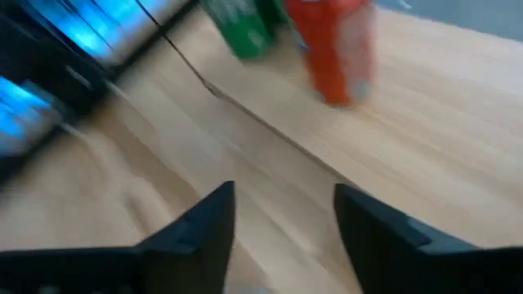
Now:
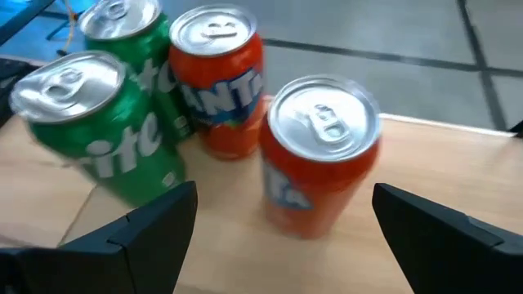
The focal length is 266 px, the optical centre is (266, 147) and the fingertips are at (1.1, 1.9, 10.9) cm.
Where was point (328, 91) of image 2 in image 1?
out of view
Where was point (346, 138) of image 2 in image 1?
out of view
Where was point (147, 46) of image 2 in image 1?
out of view
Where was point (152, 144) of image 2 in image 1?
[249, 6]
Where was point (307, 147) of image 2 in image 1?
out of view
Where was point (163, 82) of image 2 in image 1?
out of view
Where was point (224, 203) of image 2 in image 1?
[291, 71]
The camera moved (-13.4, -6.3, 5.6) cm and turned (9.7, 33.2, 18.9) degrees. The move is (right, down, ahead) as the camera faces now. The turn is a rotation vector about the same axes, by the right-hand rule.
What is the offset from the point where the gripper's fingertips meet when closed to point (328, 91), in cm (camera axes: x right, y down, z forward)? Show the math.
Match in image 1: out of view, so can't triangulate
Estimated depth ≈ 14.0 cm
Right of the camera = (x − centre x) × depth / focal length = (328 − 266) × 14.0 / 266 = 3.3 cm
Down from the camera = (y − centre y) × depth / focal length = (91 − 147) × 14.0 / 266 = -2.9 cm
Offset = (right, down, depth) − fingertips = (3.3, -2.9, 14.0) − (1.1, 1.9, 10.9) = (2.2, -4.8, 3.1) cm
Between the fingers? no
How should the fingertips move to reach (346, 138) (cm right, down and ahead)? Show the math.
Match in image 1: out of view, so can't triangulate
Estimated depth ≈ 12.8 cm
Right of the camera = (x − centre x) × depth / focal length = (346 − 266) × 12.8 / 266 = 3.8 cm
Down from the camera = (y − centre y) × depth / focal length = (138 − 147) × 12.8 / 266 = -0.4 cm
Offset = (right, down, depth) − fingertips = (3.8, -0.4, 12.8) − (1.1, 1.9, 10.9) = (2.7, -2.3, 1.9) cm
Between the fingers? no
